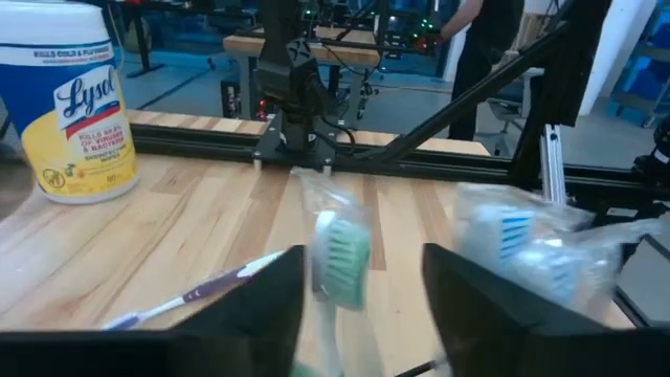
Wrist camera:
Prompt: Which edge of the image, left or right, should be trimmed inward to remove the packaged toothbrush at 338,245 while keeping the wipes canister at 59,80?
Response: right

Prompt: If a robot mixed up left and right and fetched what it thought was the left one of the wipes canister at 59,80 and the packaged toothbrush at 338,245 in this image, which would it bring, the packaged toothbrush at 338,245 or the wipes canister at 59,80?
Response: the packaged toothbrush

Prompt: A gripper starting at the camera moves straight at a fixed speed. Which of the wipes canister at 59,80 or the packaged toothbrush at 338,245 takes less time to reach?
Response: the packaged toothbrush

